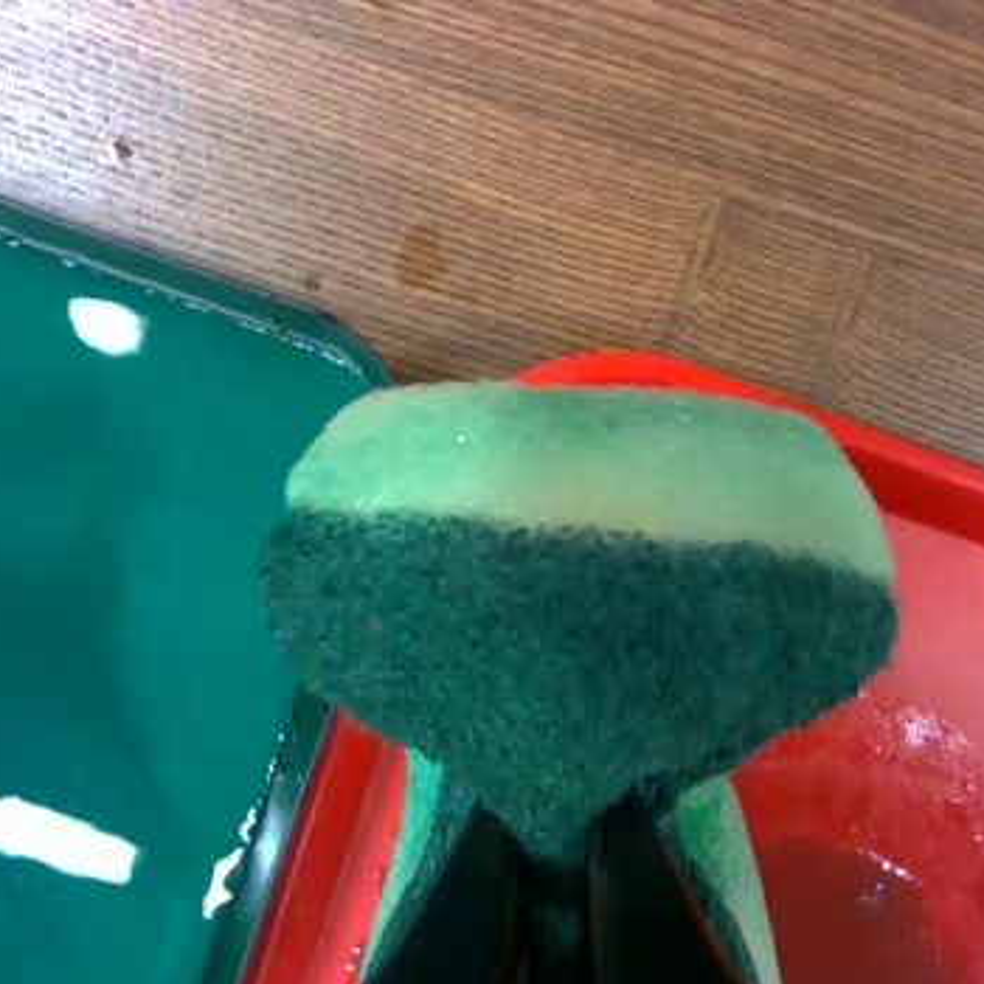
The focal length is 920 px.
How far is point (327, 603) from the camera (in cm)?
7.8
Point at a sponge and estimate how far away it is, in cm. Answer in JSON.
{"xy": [577, 566], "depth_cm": 7.3}
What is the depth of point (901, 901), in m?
0.23
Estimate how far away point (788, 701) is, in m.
0.08
